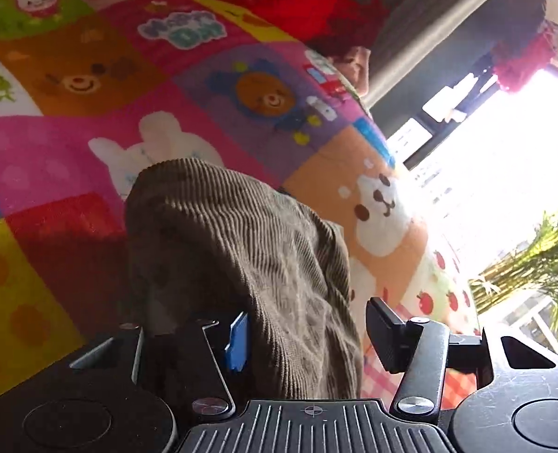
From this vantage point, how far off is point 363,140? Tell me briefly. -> Somewhere near 505 mm.
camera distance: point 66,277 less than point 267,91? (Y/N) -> Y.
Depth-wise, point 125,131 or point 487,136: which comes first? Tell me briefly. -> That would be point 125,131.
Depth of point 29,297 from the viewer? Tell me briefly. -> Point 29,297 sits about 157 mm away.
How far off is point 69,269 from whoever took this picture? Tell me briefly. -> It's 192 mm away.
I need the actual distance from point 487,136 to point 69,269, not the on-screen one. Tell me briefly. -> That's roughly 2903 mm.
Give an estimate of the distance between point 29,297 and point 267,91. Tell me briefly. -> They're about 376 mm apart.
